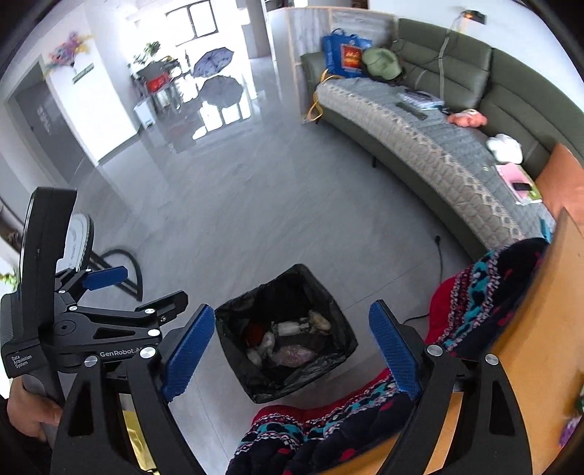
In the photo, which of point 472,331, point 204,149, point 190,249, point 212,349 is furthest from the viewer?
point 204,149

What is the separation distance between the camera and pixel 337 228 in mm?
1021

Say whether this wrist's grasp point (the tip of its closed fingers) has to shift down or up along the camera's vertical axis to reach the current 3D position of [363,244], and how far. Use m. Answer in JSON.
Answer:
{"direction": "up", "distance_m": 0.046}

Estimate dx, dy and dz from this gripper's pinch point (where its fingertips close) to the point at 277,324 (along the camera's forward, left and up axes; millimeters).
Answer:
(653, 51, -246)

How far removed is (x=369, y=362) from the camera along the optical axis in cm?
69.1

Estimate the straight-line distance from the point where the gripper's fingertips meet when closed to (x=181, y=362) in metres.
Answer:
0.073

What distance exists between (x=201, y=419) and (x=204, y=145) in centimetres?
186.6

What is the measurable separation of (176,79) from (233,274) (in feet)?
12.177

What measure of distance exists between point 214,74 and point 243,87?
1.179m

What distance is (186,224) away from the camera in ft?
3.806

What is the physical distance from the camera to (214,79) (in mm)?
3069

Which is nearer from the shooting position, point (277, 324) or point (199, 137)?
point (277, 324)

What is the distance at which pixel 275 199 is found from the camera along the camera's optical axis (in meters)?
1.169

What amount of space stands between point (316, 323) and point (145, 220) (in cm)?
123.1

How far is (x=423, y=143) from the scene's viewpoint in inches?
27.08

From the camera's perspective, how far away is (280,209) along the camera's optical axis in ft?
3.694

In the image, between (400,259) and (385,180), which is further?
(385,180)

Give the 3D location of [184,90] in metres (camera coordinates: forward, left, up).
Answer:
(2.706, 1.757, 2.555)

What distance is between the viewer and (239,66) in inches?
125.95

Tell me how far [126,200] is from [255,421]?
5.791 feet

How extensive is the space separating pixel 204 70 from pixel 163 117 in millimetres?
1337

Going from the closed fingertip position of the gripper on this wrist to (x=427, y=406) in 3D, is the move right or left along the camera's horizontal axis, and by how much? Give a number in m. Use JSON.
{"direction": "right", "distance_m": 0.039}

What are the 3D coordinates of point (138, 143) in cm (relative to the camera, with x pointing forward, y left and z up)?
(205.2, 186.5, 126.5)

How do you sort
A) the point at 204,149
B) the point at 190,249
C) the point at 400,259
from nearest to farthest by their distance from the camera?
the point at 400,259 < the point at 190,249 < the point at 204,149

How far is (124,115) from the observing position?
1.830 meters

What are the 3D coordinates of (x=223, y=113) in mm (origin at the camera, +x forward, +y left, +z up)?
(2021, 727, 1428)

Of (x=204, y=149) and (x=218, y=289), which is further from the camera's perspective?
(x=204, y=149)
